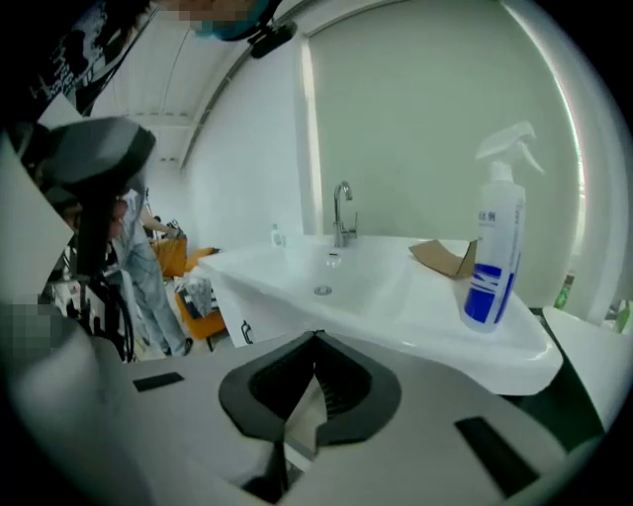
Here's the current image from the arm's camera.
(1) From where the camera stands, is the point at x=205, y=291 or the point at x=206, y=266 closer? Use a full sentence.
Solution: Out of the point at x=205, y=291 and the point at x=206, y=266, closest to the camera is the point at x=206, y=266.
(2) From where the camera stands, is the point at x=215, y=200 or the point at x=238, y=160 closer? Use a full sentence.
Solution: Out of the point at x=215, y=200 and the point at x=238, y=160, closest to the camera is the point at x=238, y=160.
(3) Estimate how far from the lens the point at x=372, y=156 is. (Unit: centimetres) Use a full sentence.
Solution: Seen from the camera, the point at x=372, y=156 lies at a depth of 65.4 cm.
